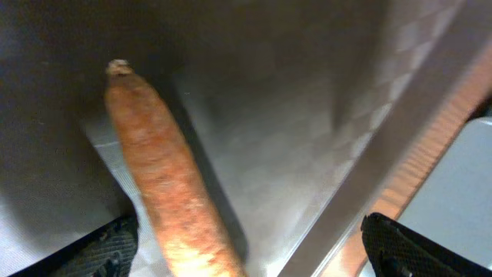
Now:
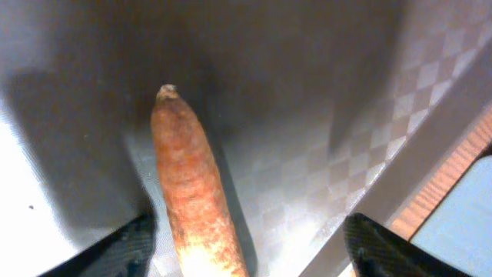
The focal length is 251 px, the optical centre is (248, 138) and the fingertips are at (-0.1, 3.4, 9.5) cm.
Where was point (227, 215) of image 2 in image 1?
[204, 195]
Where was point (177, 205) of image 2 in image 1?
[146, 188]
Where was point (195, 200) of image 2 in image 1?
[165, 181]
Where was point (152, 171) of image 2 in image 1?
[119, 157]
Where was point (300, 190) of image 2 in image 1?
[291, 167]
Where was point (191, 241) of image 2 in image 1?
[166, 225]
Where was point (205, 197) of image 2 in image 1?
[175, 177]
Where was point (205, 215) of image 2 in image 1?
[178, 196]
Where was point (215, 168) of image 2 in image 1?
[185, 147]
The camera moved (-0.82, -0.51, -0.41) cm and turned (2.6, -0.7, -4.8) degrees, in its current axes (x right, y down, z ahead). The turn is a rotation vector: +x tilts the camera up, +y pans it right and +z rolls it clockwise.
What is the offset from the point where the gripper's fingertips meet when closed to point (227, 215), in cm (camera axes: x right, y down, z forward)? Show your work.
Match in image 1: (204, 195)
Lens distortion: small
With the camera's turn undone = (204, 195) rotated by (-2.6, 0.7, 4.8) degrees = (202, 203)
Parallax in x = 202 - 227 = -25 px
Pixels from centre = 202 - 248 = -46 px
Depth = (focal length * move right - pixels from centre * move ahead) / parallax = (251 * (-0.82) - (-46) * (-0.41)) / (-25) = (-205.82 - 18.86) / (-25) = -224.68 / (-25) = 9.0 cm
Right of the camera = (x - centre x) * depth / focal length = (227 - 248) * 9.0 / 251 = -0.8 cm
Down from the camera = (y - centre y) * depth / focal length = (215 - 138) * 9.0 / 251 = 2.8 cm
From the fingertips = (right, down, depth) - fingertips = (-0.8, 2.8, 9.0) - (-0.1, 3.4, 9.5) = (-0.7, -0.6, -0.5) cm
Between the fingers? yes
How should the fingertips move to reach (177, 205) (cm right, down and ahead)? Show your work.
Match in image 1: (146, 188)
Lens distortion: small
With the camera's turn undone = (146, 188) rotated by (-2.6, 0.7, 4.8) degrees = (144, 191)
Parallax in x = 144 - 177 = -33 px
Pixels from centre = 144 - 248 = -104 px
Depth = (focal length * move right - pixels from centre * move ahead) / parallax = (251 * (-0.82) - (-104) * (-0.41)) / (-33) = (-205.82 - 42.64) / (-33) = -248.46 / (-33) = 7.5 cm
Right of the camera = (x - centre x) * depth / focal length = (177 - 248) * 7.5 / 251 = -2.1 cm
Down from the camera = (y - centre y) * depth / focal length = (205 - 138) * 7.5 / 251 = 2.0 cm
From the fingertips = (right, down, depth) - fingertips = (-2.1, 2.0, 7.5) - (-0.1, 3.4, 9.5) = (-2.0, -1.4, -2.0) cm
Between the fingers? no
